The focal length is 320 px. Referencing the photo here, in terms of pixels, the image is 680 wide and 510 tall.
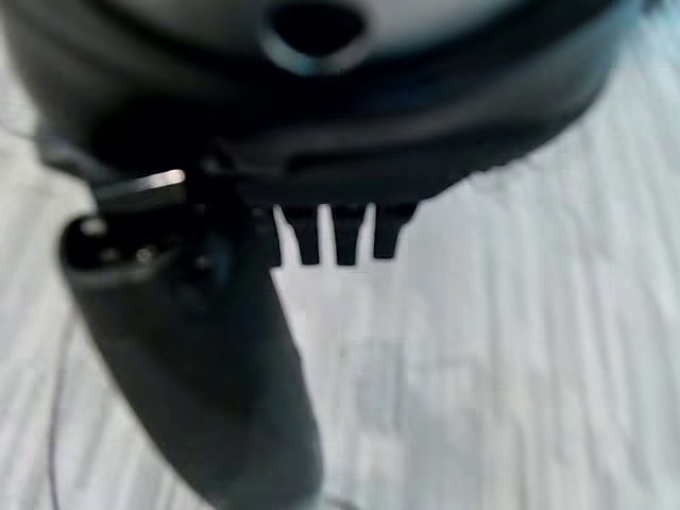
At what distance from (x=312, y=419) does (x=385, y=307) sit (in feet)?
2.239

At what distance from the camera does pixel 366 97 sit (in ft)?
0.155

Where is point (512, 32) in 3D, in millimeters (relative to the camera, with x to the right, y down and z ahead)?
(22, -30, 41)

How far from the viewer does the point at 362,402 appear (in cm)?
68.1

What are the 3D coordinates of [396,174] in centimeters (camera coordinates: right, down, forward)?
(1.1, -1.7, 6.1)

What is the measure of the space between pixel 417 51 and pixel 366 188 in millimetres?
24

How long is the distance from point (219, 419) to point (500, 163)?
7.6 cm

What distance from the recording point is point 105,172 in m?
0.051

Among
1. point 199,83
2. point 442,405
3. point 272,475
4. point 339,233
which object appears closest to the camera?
point 199,83

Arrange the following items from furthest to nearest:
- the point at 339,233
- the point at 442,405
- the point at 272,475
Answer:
the point at 442,405 > the point at 339,233 > the point at 272,475

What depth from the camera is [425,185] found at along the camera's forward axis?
0.066m

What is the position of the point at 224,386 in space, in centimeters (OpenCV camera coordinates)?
(-2.2, 2.3, 6.3)

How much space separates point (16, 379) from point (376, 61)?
940mm

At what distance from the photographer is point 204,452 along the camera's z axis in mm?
69

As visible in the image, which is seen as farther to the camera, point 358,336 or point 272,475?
point 358,336

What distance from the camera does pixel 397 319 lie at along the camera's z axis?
0.749m

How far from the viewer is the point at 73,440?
611mm

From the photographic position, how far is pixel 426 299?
77.6cm

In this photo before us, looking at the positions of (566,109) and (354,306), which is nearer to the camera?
(566,109)

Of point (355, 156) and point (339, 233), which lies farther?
point (339, 233)

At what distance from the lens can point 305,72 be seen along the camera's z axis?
4.5 centimetres

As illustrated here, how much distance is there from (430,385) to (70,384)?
0.749 m
